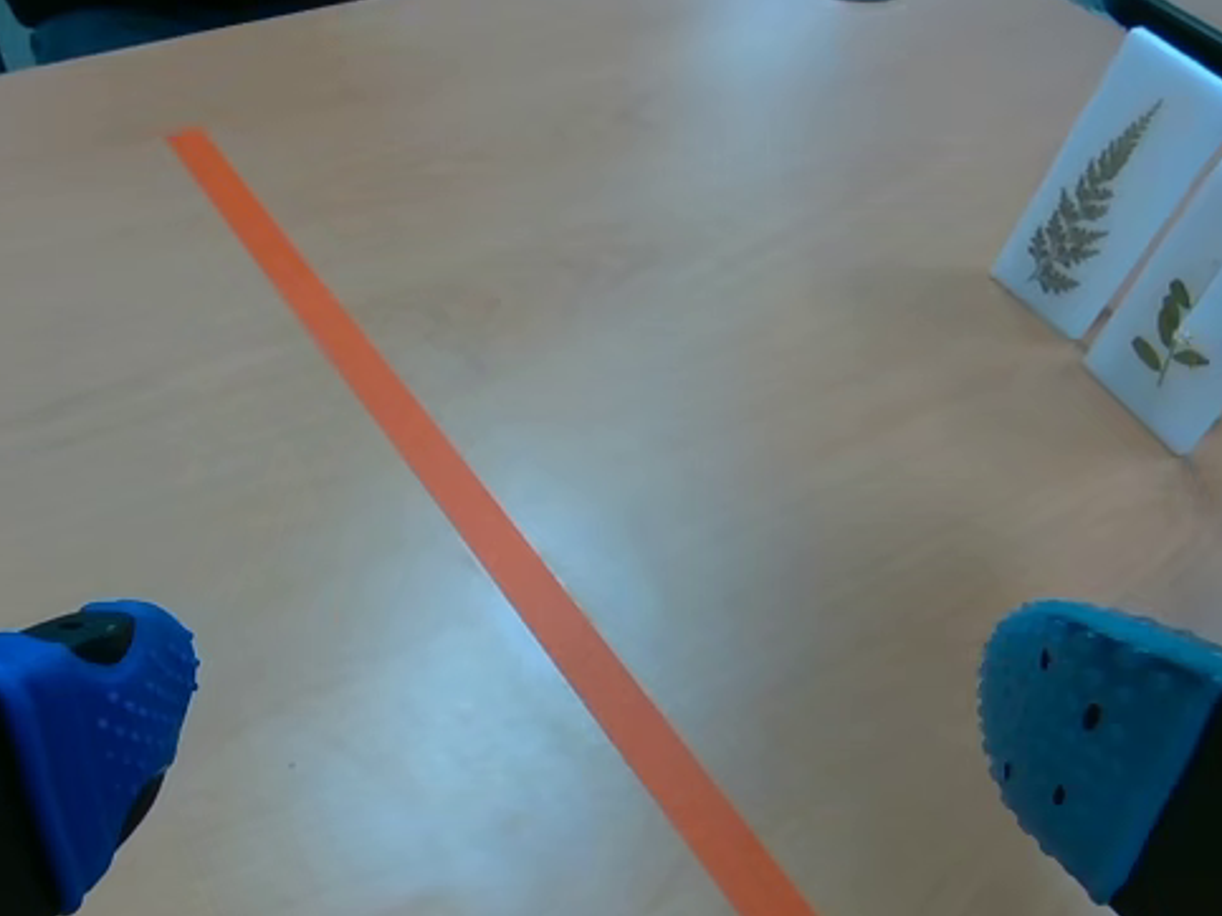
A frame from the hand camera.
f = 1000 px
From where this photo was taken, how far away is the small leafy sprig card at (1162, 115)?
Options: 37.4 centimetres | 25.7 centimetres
37.4 centimetres
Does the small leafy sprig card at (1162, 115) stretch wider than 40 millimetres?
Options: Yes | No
Yes
